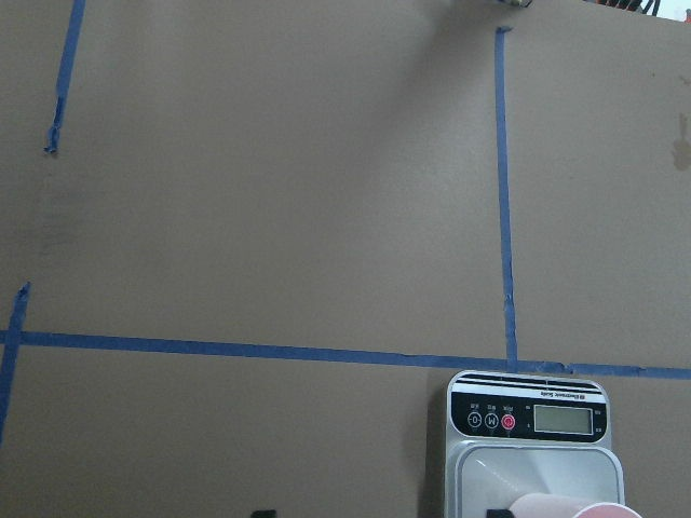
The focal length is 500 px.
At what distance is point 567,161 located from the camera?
1.635ft

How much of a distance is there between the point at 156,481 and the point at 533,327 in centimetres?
33.5

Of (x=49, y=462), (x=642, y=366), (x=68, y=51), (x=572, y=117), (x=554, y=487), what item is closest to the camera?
(x=49, y=462)

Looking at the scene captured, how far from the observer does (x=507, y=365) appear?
0.439 metres

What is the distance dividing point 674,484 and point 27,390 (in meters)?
0.540

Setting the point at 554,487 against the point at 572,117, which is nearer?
the point at 554,487

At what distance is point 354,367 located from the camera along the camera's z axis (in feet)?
1.353

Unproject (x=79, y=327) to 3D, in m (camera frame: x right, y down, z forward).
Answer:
(-0.201, 0.050, 0.379)

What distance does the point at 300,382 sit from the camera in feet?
1.317

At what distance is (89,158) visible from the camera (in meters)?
0.408

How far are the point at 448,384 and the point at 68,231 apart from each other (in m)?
0.324

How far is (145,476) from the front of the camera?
365 mm

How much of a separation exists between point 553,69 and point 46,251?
1.649 feet

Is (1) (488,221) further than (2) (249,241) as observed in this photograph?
Yes

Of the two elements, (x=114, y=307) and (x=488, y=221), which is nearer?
(x=114, y=307)

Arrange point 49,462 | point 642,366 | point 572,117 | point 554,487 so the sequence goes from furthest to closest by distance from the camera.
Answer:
point 572,117 > point 642,366 > point 554,487 > point 49,462

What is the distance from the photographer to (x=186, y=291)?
40.0cm

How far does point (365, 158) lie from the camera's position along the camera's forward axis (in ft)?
1.497

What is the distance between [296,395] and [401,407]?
3.42 inches

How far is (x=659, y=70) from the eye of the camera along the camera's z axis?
21.58 inches

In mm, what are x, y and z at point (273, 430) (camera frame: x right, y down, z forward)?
(-56, 130, 390)

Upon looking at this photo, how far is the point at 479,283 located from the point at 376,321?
4.05 inches

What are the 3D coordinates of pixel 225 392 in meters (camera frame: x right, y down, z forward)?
(-0.094, 0.101, 0.389)
